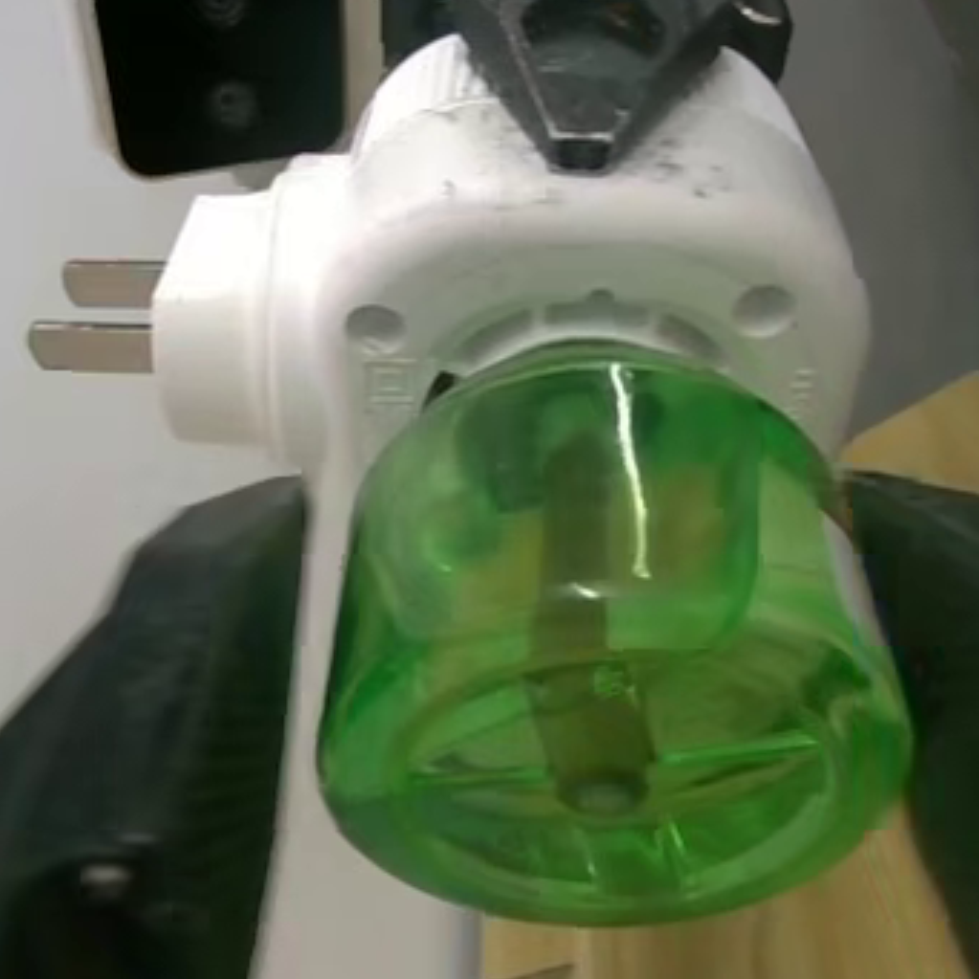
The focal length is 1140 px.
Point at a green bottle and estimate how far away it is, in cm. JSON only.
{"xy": [615, 704], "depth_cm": 7.7}
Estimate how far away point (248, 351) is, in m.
0.114
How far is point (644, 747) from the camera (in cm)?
8.0
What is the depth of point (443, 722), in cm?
7.8
